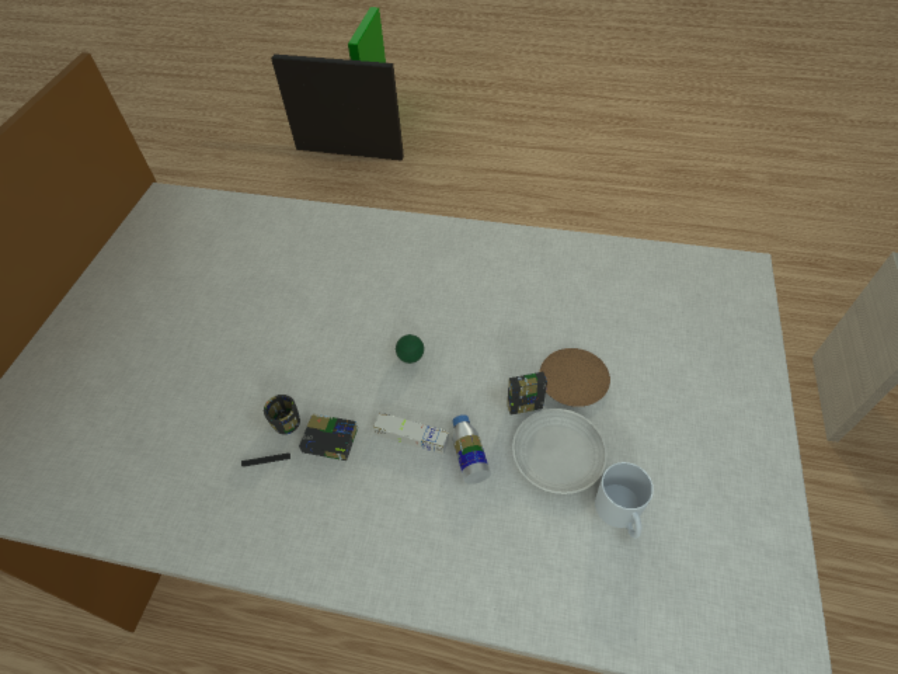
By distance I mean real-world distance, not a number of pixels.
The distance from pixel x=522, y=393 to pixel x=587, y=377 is 0.166 m.
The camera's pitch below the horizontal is 53°.
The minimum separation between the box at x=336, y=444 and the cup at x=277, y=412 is 0.023 m.
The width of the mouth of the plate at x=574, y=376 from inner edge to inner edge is 0.131 m.
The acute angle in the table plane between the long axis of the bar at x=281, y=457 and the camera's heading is 83°.
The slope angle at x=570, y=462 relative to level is 0°.
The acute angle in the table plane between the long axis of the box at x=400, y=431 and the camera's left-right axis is 18°.
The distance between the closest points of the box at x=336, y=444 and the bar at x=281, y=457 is 0.021 m.
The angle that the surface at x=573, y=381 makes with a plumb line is 90°.
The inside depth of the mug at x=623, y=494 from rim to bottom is 0.077 m.
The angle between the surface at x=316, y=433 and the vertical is 90°.
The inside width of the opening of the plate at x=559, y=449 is 0.156 m.
